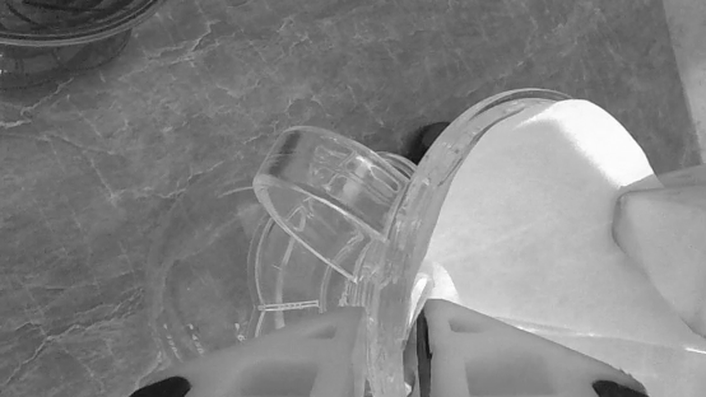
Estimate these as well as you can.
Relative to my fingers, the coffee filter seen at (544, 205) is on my right.
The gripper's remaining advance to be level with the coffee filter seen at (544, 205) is 5 cm.
